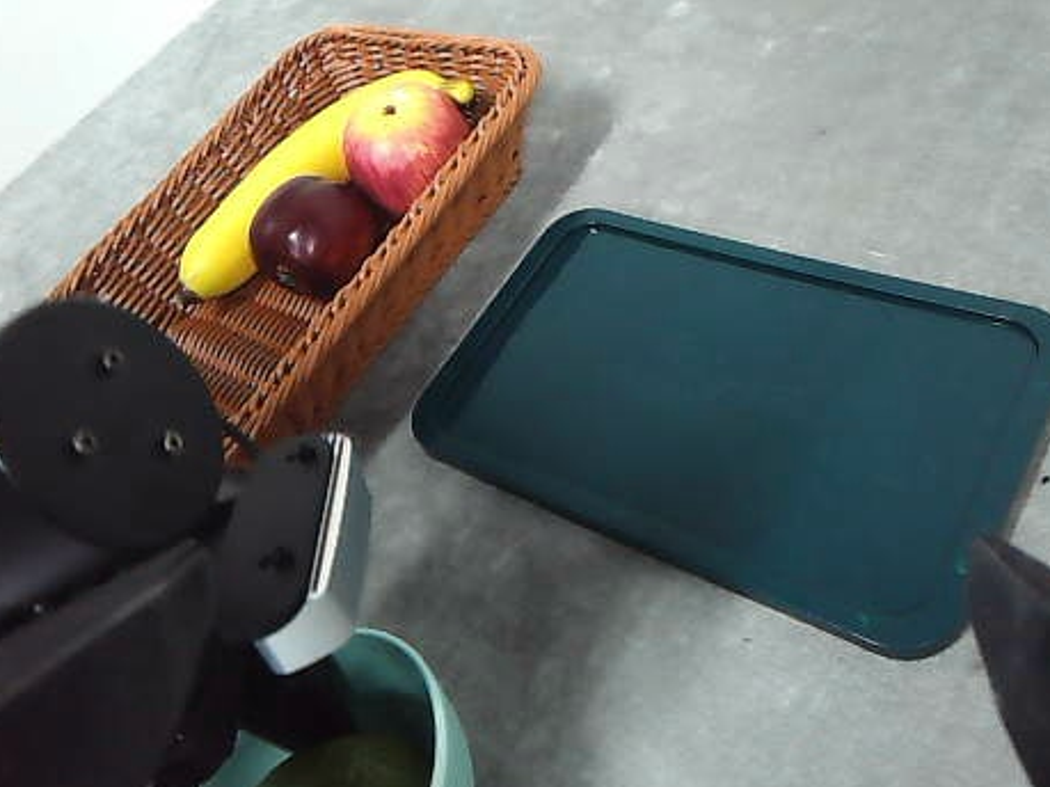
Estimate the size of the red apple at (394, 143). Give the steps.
True size ≈ 6.6 cm
Opposite edges: (360, 185), (439, 90)
Size in the image = √((439 - 360)² + (185 - 90)²) = 124 px
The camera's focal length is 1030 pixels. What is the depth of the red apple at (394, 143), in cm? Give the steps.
Distance = focal length · true size / size in the image = 1030 · 6.6 / 124 = 54.8 cm
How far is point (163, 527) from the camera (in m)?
0.24
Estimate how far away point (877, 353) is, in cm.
45.0
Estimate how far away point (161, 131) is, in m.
0.76
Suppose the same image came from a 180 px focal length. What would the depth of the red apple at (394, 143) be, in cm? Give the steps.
Distance = focal length · true size / size in the image = 180 · 6.6 / 124 = 9.6 cm
